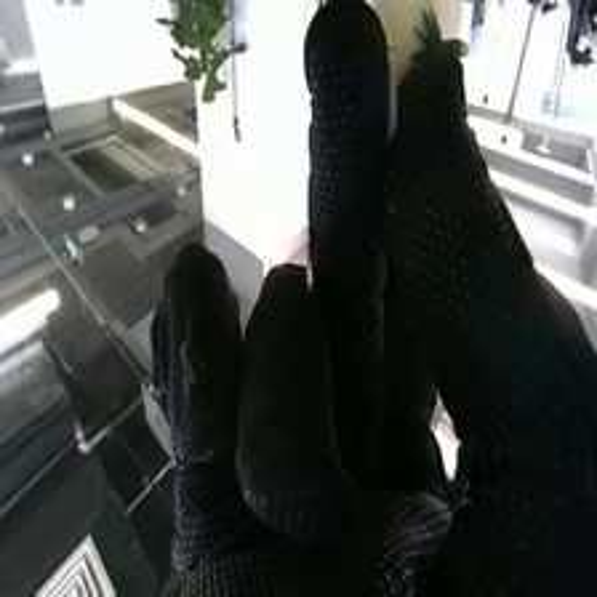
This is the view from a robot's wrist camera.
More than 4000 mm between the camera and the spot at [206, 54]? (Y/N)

N.

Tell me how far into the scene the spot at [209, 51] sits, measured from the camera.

228.3 cm.

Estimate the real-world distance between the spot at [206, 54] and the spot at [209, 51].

3.1 cm.

